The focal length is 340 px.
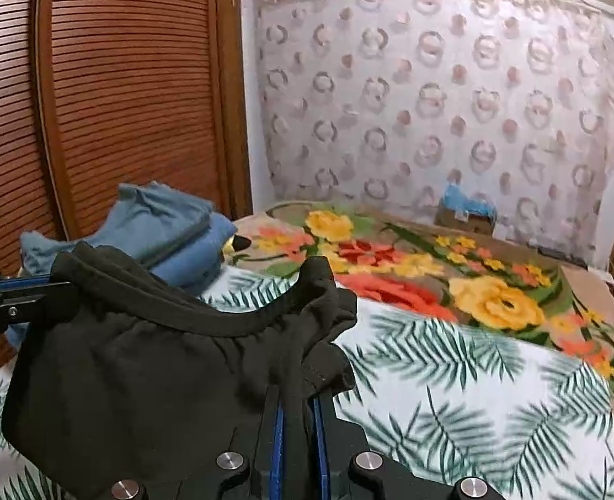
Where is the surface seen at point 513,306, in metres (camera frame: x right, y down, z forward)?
(0.589, 0.135, 0.879)

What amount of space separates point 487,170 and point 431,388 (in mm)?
1756

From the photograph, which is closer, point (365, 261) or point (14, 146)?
point (14, 146)

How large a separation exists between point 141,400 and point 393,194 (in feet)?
6.475

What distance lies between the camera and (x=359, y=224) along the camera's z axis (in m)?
1.361

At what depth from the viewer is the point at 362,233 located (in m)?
1.290

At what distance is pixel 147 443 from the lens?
0.454 ft

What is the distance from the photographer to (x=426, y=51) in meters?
1.594

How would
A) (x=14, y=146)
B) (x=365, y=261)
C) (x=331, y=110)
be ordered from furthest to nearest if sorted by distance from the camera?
(x=331, y=110) > (x=365, y=261) > (x=14, y=146)

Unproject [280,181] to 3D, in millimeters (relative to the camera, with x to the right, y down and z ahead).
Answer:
(-166, -444, 2261)

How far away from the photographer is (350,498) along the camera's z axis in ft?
0.218

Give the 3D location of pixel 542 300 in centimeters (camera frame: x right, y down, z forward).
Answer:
(72.1, 11.9, 90.9)

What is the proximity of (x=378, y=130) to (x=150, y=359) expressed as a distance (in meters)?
1.930

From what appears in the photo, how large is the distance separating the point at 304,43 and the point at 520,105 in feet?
3.925

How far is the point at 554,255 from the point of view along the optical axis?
60.25 inches

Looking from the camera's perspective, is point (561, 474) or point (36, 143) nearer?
point (561, 474)

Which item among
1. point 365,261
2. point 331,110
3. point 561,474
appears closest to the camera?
point 561,474

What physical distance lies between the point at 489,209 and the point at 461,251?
2.308 feet

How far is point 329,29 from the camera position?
171.2 cm

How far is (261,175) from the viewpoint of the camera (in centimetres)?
228.4

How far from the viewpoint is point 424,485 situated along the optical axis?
6.7 centimetres

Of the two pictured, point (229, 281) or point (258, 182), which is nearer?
point (229, 281)

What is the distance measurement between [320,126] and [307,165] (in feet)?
0.870
